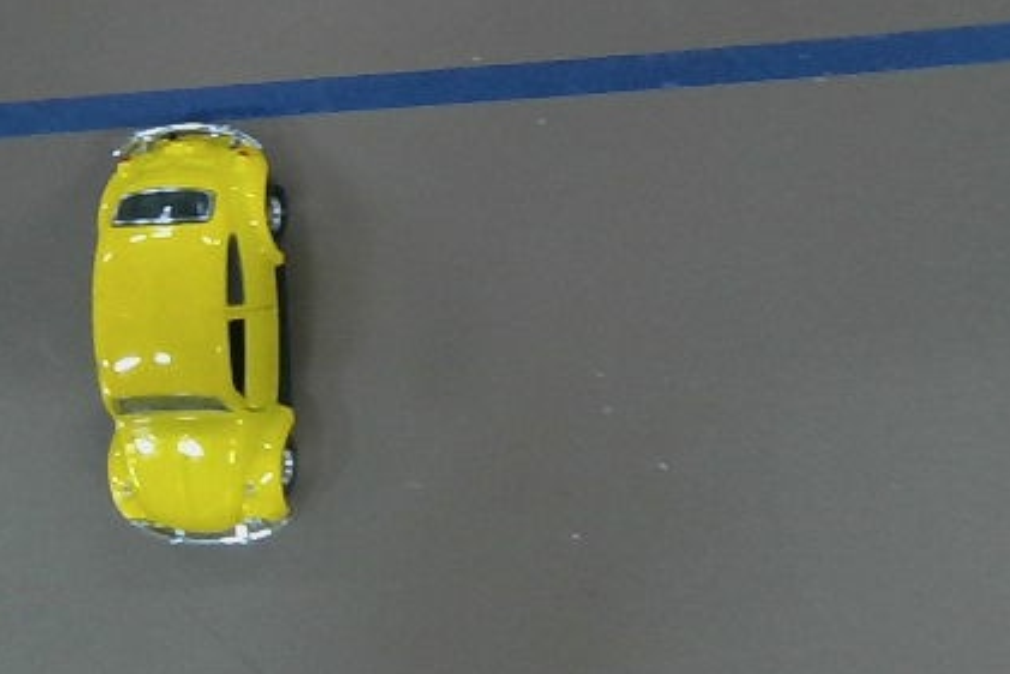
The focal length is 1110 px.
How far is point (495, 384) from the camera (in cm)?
31.4
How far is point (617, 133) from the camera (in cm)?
31.2
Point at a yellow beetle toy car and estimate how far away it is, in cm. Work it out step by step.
Position in the image: (190, 327)
Edges: (182, 126), (201, 540)
Span in pixels = sqrt((201 - 182)^2 + (540 - 126)^2) = 414 px
Physical span ≈ 11.6 cm
Distance from the camera = focal length * physical span / span in pixels = 1110 * 11.6 / 414 = 31.1 cm
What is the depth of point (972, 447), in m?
0.300
